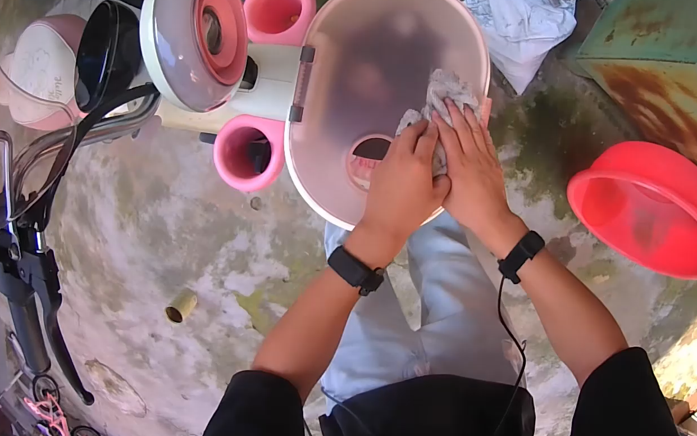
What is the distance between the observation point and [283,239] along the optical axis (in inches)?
51.77

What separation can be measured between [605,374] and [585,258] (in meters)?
1.25

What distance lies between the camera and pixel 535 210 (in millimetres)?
1173

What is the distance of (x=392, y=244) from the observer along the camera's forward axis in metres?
0.36

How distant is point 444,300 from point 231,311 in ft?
3.70

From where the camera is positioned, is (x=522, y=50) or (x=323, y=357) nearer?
(x=323, y=357)

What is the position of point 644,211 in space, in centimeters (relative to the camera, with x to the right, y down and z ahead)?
(115.4, -1.4, 98.7)

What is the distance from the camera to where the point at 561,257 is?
1.25 metres

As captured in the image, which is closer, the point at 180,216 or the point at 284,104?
the point at 284,104

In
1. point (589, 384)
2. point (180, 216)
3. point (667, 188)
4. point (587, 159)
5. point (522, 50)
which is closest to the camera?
point (589, 384)

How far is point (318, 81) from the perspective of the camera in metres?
0.46

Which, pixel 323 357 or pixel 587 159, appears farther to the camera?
pixel 587 159

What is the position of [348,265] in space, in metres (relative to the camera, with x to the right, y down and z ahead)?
(0.000, 0.048, 0.352)

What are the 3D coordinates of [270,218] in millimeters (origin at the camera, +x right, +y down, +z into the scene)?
(-298, 2, 1293)

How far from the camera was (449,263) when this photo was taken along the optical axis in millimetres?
718

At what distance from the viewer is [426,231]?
948mm

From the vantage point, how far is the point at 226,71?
0.32 meters

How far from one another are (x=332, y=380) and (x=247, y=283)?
952 mm

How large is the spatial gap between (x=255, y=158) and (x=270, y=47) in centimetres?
16.7

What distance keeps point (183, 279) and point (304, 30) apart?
4.430 ft

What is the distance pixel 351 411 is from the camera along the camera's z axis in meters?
0.47

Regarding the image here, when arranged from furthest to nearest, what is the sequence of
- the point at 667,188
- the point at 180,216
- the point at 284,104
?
the point at 180,216 → the point at 667,188 → the point at 284,104

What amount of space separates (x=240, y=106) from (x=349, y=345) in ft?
1.40
